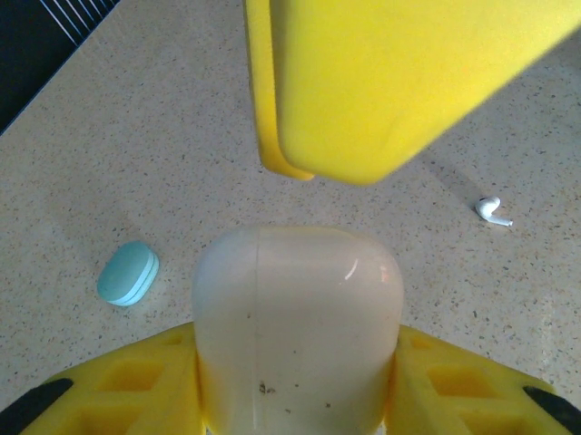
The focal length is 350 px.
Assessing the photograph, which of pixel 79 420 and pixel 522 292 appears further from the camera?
pixel 522 292

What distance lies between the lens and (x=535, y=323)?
0.869ft

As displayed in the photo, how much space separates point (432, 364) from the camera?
6.6 centimetres

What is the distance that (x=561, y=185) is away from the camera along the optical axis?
0.314 meters

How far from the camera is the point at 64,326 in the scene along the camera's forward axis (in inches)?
12.87

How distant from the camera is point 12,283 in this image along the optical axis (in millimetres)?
359

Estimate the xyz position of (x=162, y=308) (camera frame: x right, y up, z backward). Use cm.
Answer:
(-11.7, -8.3, -32.0)

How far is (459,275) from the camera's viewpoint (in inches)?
11.48

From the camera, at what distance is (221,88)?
44.9 cm

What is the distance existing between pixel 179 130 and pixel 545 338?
0.413 metres

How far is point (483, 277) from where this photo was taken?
28.7 centimetres

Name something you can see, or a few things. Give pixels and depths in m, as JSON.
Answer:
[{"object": "pale blue case", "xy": [127, 272], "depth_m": 0.314}, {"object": "white earbud", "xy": [490, 210], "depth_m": 0.306}]

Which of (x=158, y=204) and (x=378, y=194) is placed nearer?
(x=378, y=194)

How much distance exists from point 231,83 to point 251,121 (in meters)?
0.076

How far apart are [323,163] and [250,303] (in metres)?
0.030

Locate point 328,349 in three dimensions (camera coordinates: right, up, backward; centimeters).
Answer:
(0.7, -2.4, -6.4)

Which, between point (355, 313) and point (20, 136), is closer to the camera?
point (355, 313)
